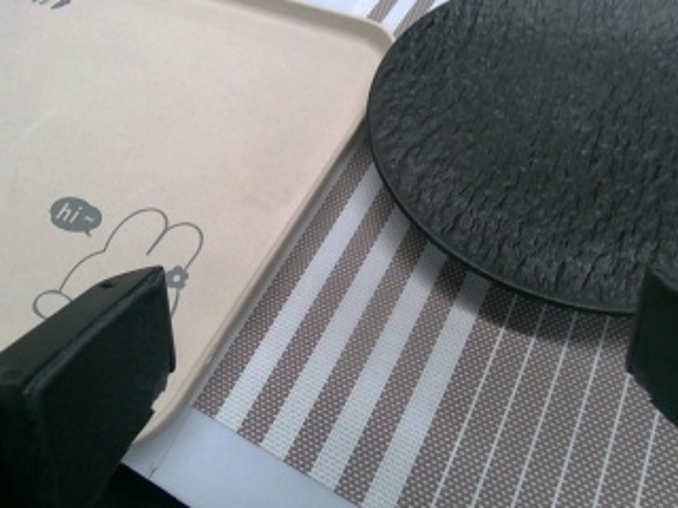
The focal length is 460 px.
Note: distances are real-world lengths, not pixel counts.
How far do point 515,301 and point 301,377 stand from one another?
0.099 meters

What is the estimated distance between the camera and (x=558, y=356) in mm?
189

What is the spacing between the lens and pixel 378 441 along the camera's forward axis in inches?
7.13

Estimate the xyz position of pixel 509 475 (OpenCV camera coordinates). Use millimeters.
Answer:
(64, 84, 171)

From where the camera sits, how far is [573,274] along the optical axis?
18.7 centimetres

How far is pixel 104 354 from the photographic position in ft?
0.227

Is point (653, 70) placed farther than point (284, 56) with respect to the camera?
No

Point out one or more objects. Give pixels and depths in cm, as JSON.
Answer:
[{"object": "striped mat", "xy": [414, 360], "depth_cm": 19.4}, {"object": "black plate", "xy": [594, 138], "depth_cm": 22.5}]

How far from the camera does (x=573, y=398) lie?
0.181 metres

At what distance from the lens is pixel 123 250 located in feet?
0.759

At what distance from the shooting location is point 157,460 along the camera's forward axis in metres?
0.186

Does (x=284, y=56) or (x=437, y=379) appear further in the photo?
(x=284, y=56)

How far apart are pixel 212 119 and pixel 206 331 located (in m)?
0.128

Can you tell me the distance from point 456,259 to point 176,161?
161mm

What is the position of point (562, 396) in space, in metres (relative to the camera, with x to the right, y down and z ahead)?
(0.090, 0.058, 0.182)

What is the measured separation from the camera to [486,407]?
0.600ft

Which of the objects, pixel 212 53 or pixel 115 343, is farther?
pixel 212 53

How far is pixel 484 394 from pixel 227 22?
0.277m
